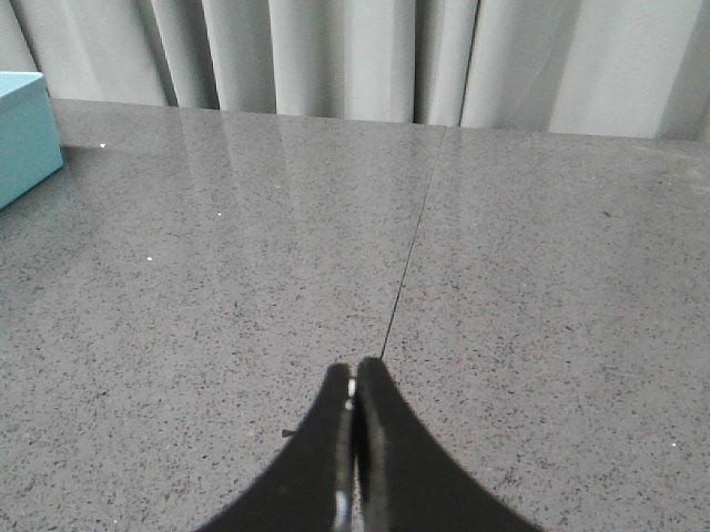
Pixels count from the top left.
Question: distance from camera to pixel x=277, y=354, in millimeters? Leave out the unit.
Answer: 374

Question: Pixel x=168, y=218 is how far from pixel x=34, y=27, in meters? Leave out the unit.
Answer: 0.470

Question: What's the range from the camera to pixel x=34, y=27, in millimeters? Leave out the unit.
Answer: 781

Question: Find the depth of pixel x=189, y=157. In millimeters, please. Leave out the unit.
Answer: 639

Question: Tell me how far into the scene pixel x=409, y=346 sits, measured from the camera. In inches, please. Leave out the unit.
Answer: 14.8

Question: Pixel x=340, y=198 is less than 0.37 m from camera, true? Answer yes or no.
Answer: no

